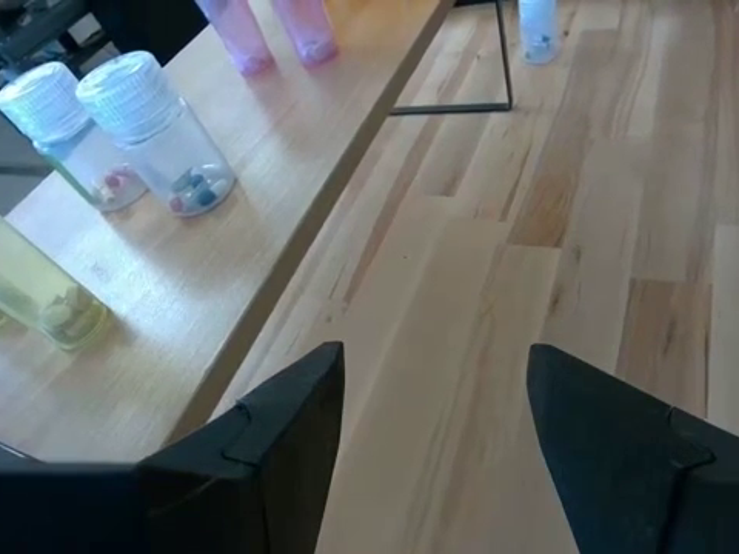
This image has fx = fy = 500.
<question>Estimate the camera's range to the pink bottle @ <251, 53>. Answer in millimeters. Leave out the unit.</question>
<answer>290</answer>
<question>To aim at the pink bottle @ <251, 53>, where should the TCP go, across and up or down? Answer in millimeters.</question>
<answer>98 to the left / 82 up</answer>
